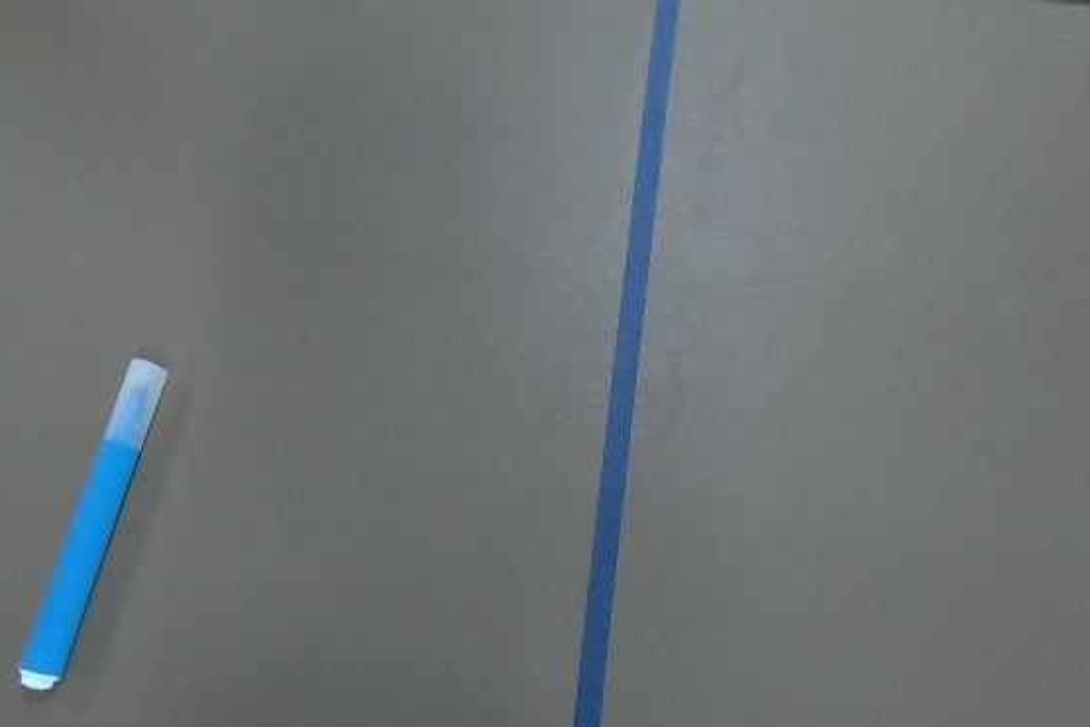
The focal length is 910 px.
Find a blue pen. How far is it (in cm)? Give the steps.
Position in the image: (57, 623)
Opposite edges: (35, 688), (150, 362)
Size in pixels = sqrt((150 - 35)^2 + (688 - 362)^2) = 346 px
Actual size ≈ 13.3 cm
Distance = focal length * actual size / size in pixels = 910 * 13.3 / 346 = 35.0 cm
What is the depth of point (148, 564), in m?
0.36
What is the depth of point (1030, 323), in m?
0.37
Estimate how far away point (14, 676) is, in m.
0.35
